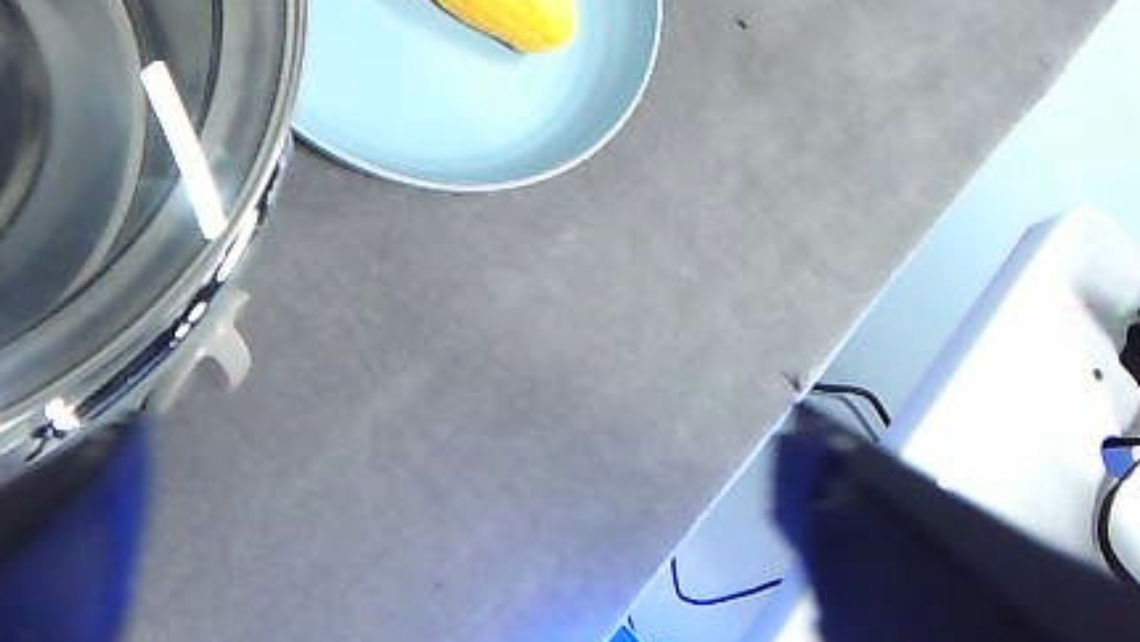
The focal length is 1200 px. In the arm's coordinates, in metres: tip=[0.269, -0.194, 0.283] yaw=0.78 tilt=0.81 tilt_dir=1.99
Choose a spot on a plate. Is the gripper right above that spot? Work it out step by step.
Plate: at (412, 96)
Going straight down, the gripper lands at: (156, 609)
Offset right in the picture ≈ 0.077 m
Offset up in the picture ≈ 0.187 m
Picture right, in the arm's axes = (cos(yaw), sin(yaw)) = (cos(0.78), sin(0.78)) = (0.711, 0.703)
Picture up, in the arm's axes = (-sin(yaw), cos(yaw)) = (-0.703, 0.711)
Move = offset right × picture right + offset up × picture up = 0.077 × (0.711, 0.703) + 0.187 × (-0.703, 0.711) = (-0.077, 0.187) m
Target = tip + move = (0.269, -0.194) + (-0.077, 0.187) = (0.192, -0.007) m
Distance to move = √((-0.077)² + 0.187²) = 0.202 m
Lined up (within 0.02 m)? 0.202 ≥ 0.02, so no
